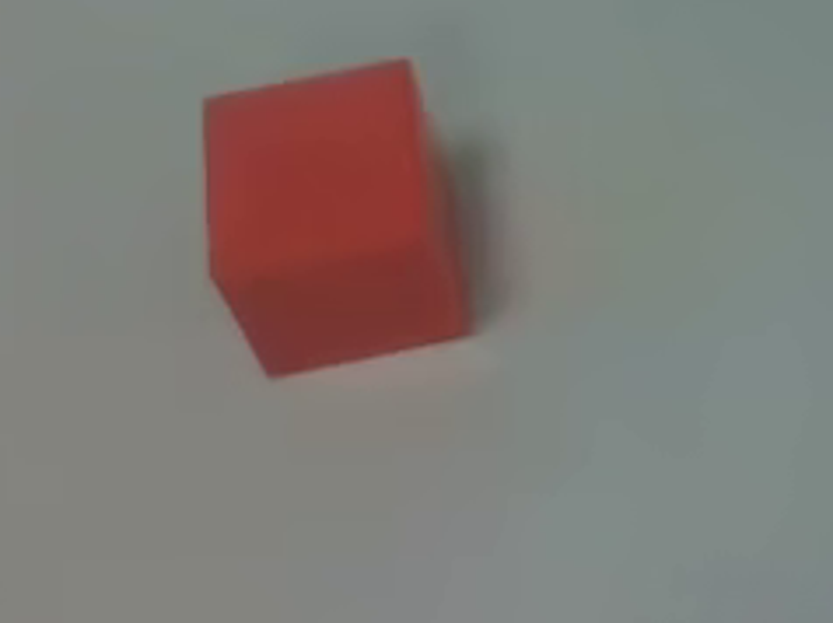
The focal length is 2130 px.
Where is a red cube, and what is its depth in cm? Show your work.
Location: (334, 215)
Edges: (304, 81), (358, 359)
Size in pixels = √((358 − 304)² + (359 − 81)²) = 283 px
Actual size ≈ 5.4 cm
Depth = focal length × actual size ÷ size in pixels = 2130 × 5.4 ÷ 283 = 40.6 cm
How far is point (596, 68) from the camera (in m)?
0.444
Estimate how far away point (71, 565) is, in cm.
38.4
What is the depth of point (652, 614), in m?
0.367
